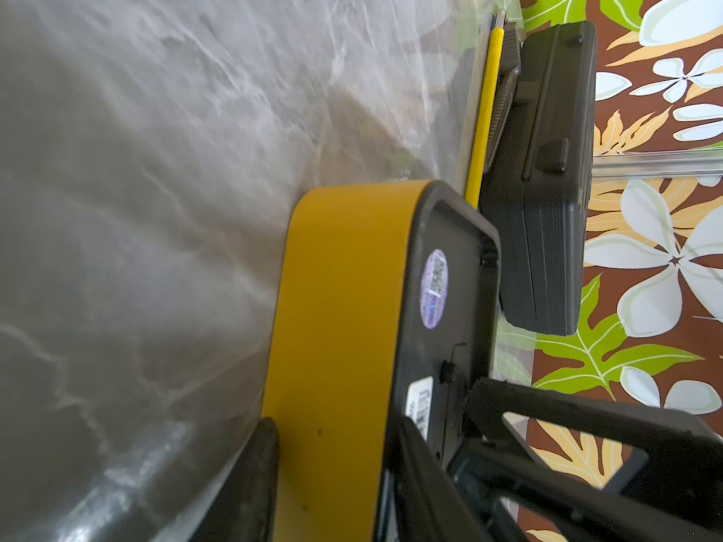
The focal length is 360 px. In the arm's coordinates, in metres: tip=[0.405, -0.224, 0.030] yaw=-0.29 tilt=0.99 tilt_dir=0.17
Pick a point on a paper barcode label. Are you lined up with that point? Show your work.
Paper barcode label: pixel (421, 396)
Going straight down, the gripper lands at: (272, 412)
Offset right in the picture ≈ 0.028 m
Offset up in the picture ≈ 0.004 m
Picture right, in the arm's axes = (cos(yaw), sin(yaw)) = (cos(-0.29), sin(-0.29)) = (0.958, -0.286)
Picture up, in the arm's axes = (-sin(yaw), cos(yaw)) = (0.286, 0.958)
Move = offset right × picture right + offset up × picture up = 0.028 × (0.958, -0.286) + 0.004 × (0.286, 0.958) = (0.028, -0.004) m
Goal = tip + move = (0.405, -0.224) + (0.028, -0.004) = (0.433, -0.228) m
Distance to move = √(0.028² + (-0.004)²) = 0.028 m
Lined up (within 0.02 m)? 0.028 ≥ 0.02, so no
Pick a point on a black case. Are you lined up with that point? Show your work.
Black case: pixel (534, 194)
Going straight down, the gripper lands at: (272, 412)
Offset right in the picture ≈ 0.212 m
Offset up in the picture ≈ 0.064 m
Picture right, in the arm's axes = (cos(yaw), sin(yaw)) = (cos(-0.29), sin(-0.29)) = (0.958, -0.286)
Picture up, in the arm's axes = (-sin(yaw), cos(yaw)) = (0.286, 0.958)
Move = offset right × picture right + offset up × picture up = 0.212 × (0.958, -0.286) + 0.064 × (0.286, 0.958) = (0.221, 0.001) m
Goal = tip + move = (0.405, -0.224) + (0.221, 0.001) = (0.626, -0.223) m
Distance to move = √(0.221² + 0.001²) = 0.221 m
Lined up (within 0.02 m)? 0.221 ≥ 0.02, so no
